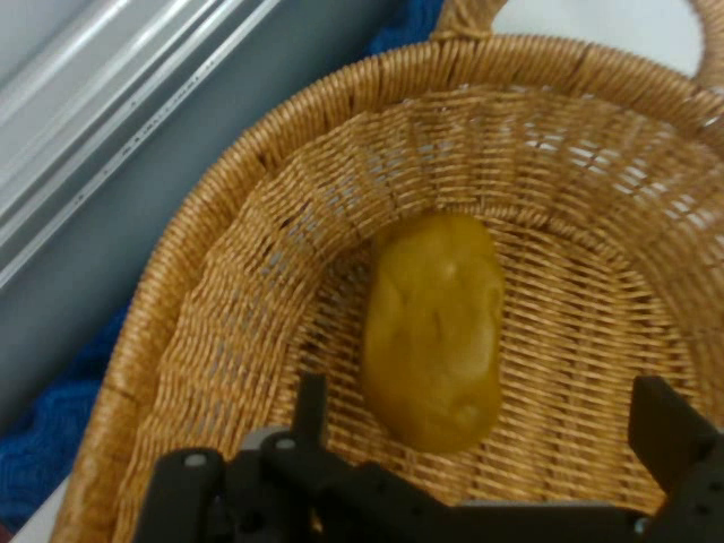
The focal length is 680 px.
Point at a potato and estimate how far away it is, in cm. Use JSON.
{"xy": [434, 327], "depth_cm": 24.4}
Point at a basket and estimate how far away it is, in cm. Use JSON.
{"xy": [226, 283], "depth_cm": 26.8}
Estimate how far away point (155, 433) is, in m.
0.24
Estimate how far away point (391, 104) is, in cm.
26.8
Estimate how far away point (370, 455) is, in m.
0.28
